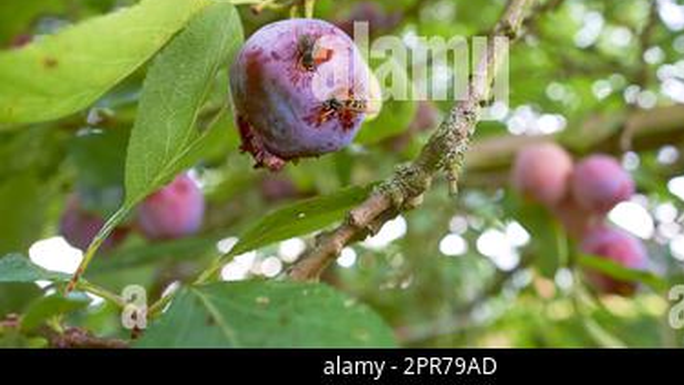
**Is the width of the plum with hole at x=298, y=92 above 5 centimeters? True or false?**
False.

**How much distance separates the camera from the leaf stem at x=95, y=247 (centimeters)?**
Approx. 37.6 centimeters.

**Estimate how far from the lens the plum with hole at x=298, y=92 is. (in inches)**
Approx. 14.6 inches.

